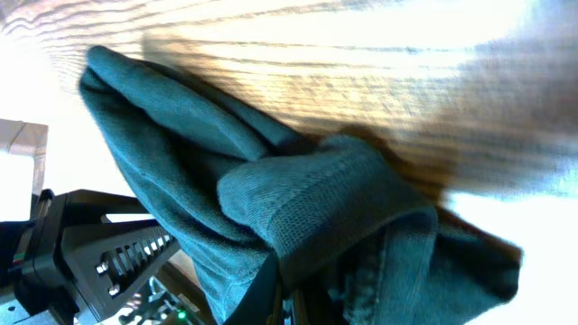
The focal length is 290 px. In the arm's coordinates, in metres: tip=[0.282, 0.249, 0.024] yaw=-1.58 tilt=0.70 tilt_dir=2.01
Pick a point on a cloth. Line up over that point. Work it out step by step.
Cloth: pixel (254, 190)
Going straight down, the gripper lands at: (338, 205)
Offset right in the picture ≈ -0.017 m
Offset up in the picture ≈ 0.021 m
Picture right, in the arm's axes = (cos(yaw), sin(yaw)) = (cos(-1.58), sin(-1.58)) = (-0.009, -1.000)
Picture up, in the arm's axes = (-sin(yaw), cos(yaw)) = (1.000, -0.009)
Move = offset right * picture right + offset up * picture up = -0.017 * (-0.009, -1.000) + 0.021 * (1.000, -0.009) = (0.021, 0.017) m
Target = tip + move = (0.282, 0.249) + (0.021, 0.017) = (0.303, 0.266) m
Length of the move = sqrt(0.021^2 + 0.017^2) = 0.027 m
Lined up before the move (within 0.02 m)? 0.027 >= 0.02, so no
